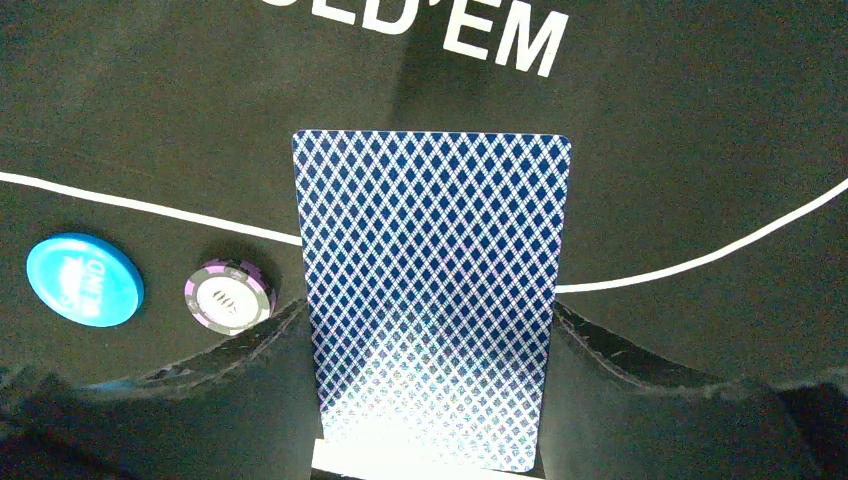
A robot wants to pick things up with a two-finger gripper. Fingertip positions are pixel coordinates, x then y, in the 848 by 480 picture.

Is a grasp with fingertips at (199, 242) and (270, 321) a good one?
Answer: Yes

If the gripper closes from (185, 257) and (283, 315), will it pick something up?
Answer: Yes

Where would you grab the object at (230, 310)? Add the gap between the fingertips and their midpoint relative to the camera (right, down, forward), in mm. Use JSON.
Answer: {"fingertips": [[177, 254], [286, 322]], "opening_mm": 59, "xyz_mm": [-93, 24, 206]}

